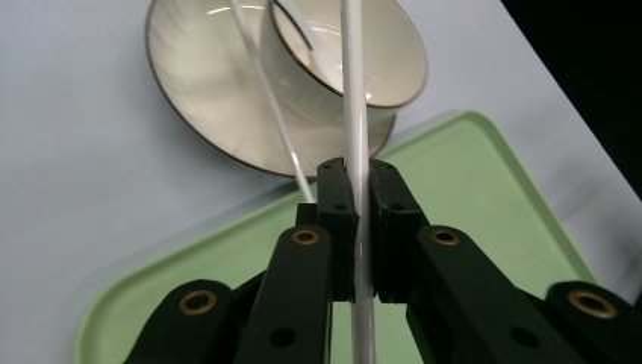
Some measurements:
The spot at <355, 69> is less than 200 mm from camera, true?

yes

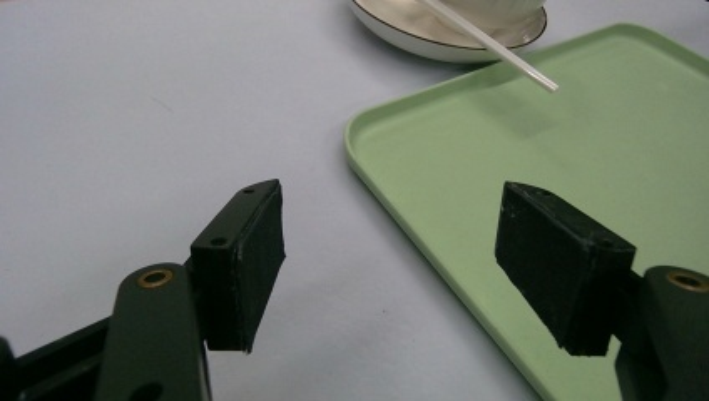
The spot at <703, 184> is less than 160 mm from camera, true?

no

